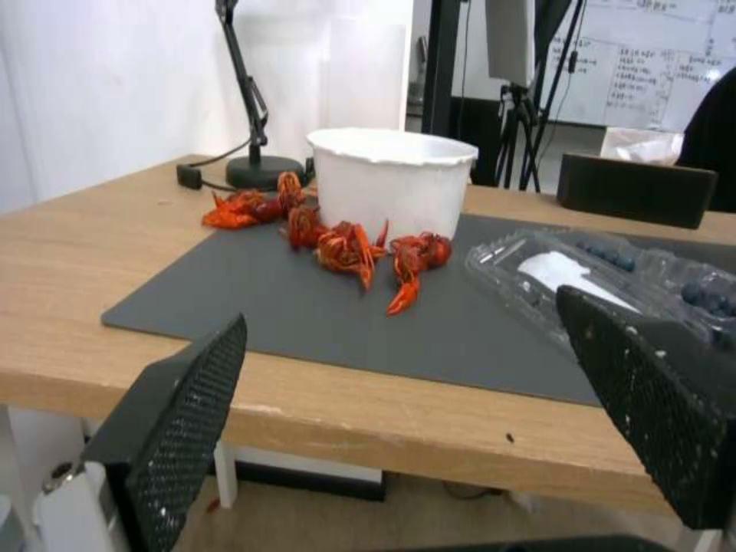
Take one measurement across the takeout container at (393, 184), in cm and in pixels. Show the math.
Actual span ≈ 18.0 cm
Edge pixels: (318, 184), (466, 184)
Span in pixels = 466 − 318 = 148 px
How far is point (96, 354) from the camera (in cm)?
26.8
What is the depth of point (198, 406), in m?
0.09
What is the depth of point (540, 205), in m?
0.72
